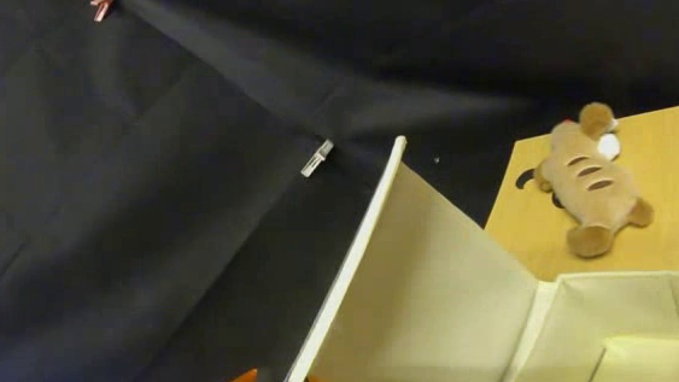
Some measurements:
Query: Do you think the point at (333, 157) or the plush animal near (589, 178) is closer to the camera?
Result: plush animal near (589, 178)
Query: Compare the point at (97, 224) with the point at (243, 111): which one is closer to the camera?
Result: point at (97, 224)
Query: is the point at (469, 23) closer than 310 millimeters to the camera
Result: no
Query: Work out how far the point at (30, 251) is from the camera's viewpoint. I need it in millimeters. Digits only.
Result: 677
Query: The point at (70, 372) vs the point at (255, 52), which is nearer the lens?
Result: point at (70, 372)
